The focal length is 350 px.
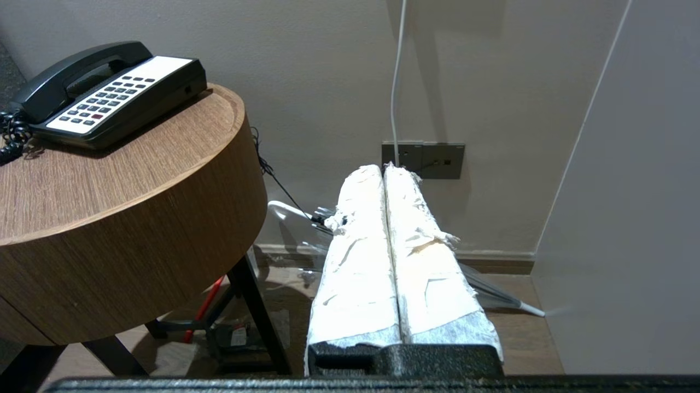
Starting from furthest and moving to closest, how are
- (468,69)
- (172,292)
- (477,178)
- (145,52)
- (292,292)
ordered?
1. (292,292)
2. (477,178)
3. (468,69)
4. (145,52)
5. (172,292)

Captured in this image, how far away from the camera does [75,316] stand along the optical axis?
14.44 inches

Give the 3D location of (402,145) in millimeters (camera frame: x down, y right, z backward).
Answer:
(-113, 111, -747)

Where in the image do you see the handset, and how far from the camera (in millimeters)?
[74, 69], 473 millimeters

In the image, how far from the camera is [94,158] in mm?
418

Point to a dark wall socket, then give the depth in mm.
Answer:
(423, 159), 764 mm

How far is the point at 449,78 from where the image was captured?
0.65 metres

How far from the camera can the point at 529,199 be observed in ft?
2.66

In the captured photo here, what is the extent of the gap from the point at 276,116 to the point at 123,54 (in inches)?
11.25

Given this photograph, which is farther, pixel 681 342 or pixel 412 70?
pixel 412 70

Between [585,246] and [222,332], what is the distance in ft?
2.67

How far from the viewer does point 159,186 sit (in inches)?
14.01

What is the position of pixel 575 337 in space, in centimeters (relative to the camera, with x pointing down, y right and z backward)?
(28.0, 45.6, -70.7)

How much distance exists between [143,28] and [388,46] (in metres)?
0.45

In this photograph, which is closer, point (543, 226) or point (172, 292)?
point (172, 292)

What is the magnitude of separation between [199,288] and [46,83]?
32.7 cm

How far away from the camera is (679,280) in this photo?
17.59 inches

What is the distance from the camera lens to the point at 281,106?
72.2cm

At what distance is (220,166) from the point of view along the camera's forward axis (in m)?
0.41
